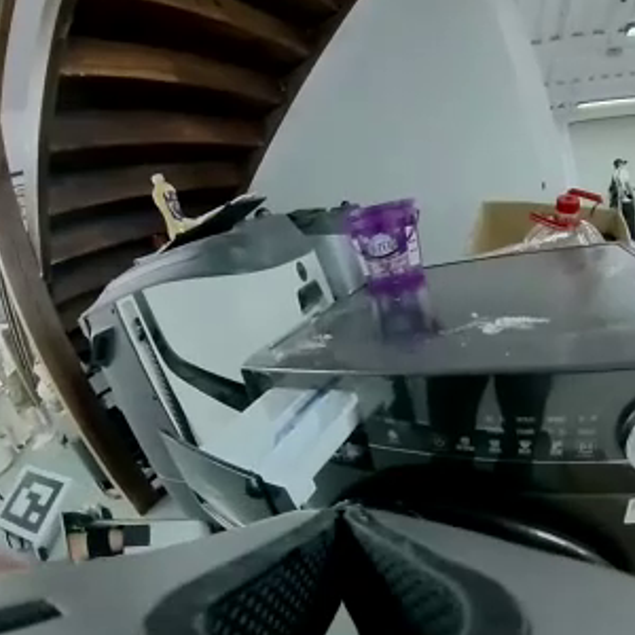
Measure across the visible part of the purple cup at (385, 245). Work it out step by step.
True size ≈ 13.2 cm
Opposite edges: (357, 247), (418, 244)
Size in the image = √((418 - 357)² + (247 - 244)²) = 61 px
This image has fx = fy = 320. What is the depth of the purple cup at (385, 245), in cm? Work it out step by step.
Distance = focal length × true size / size in the image = 320 × 13.2 / 61 = 69.2 cm
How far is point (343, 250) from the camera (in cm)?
128.1
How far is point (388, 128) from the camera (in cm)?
140.3
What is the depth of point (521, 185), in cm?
131.3
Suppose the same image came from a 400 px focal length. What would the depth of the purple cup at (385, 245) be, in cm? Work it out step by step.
Distance = focal length × true size / size in the image = 400 × 13.2 / 61 = 86.6 cm
